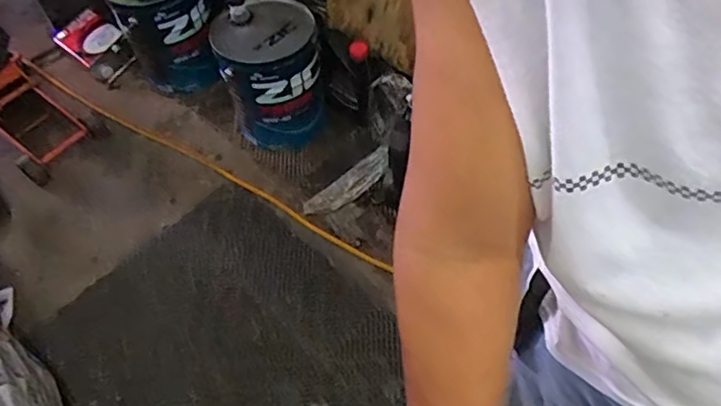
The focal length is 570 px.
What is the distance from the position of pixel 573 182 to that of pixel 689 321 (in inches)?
4.87

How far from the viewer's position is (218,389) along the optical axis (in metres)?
1.389

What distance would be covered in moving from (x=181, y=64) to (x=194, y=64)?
0.054m

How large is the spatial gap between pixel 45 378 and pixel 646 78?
133.5 cm

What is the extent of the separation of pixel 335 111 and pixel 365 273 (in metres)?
0.535

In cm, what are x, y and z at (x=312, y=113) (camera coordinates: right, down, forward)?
(-14.7, -27.1, 171.8)

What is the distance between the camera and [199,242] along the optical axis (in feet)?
5.302

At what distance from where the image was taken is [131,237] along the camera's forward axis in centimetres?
175.5

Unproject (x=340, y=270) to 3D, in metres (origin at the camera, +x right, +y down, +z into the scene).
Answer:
(-0.055, 0.183, 1.554)

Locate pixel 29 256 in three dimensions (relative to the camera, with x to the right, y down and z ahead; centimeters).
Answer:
(-92.8, 14.9, 162.2)

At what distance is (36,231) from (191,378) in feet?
2.188

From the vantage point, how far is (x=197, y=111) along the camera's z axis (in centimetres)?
187.6

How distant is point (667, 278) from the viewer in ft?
1.036

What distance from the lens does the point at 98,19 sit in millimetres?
2070

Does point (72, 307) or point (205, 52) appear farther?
point (205, 52)

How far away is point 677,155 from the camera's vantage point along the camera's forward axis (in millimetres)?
248

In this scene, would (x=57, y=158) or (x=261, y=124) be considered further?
(x=57, y=158)

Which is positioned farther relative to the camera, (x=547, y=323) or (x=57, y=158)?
(x=57, y=158)

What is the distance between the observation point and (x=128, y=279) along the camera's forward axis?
5.115 feet

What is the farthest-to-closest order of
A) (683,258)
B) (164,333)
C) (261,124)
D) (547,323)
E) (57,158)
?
1. (57,158)
2. (261,124)
3. (164,333)
4. (547,323)
5. (683,258)

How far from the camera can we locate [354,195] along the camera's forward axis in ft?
5.467

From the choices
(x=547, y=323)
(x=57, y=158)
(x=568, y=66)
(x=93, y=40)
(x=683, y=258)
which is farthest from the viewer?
(x=93, y=40)

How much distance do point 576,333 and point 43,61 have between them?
84.70 inches
